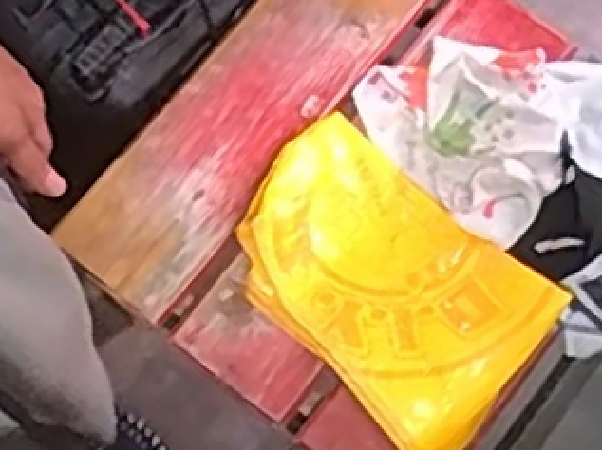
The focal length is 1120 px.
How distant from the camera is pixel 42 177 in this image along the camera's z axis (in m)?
0.64

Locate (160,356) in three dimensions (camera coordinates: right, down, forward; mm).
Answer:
(-160, 149, 1270)

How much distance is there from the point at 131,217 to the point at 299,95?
0.17 m

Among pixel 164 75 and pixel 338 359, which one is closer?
pixel 338 359

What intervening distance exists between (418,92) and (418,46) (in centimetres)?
4.6

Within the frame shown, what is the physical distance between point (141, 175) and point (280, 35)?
0.551ft

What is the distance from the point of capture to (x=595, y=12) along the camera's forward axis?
1432mm

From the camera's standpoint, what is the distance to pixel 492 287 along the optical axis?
840 mm

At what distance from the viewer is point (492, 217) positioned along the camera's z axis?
86.6 cm

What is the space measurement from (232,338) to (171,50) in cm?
24.2

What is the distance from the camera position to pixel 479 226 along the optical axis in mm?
869

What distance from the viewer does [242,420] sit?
1249 mm

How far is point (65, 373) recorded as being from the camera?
2.031ft

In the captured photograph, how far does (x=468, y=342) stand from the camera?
822mm

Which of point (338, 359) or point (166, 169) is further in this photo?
point (166, 169)

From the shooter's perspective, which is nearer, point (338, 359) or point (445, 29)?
point (338, 359)

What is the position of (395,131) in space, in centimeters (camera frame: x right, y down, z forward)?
(7.7, -7.5, 91.0)

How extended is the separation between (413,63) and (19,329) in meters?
0.50

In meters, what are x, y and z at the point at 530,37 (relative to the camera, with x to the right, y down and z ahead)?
(0.192, -0.157, 0.939)

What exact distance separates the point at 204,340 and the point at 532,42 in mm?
367

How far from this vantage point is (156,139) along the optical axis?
918 mm
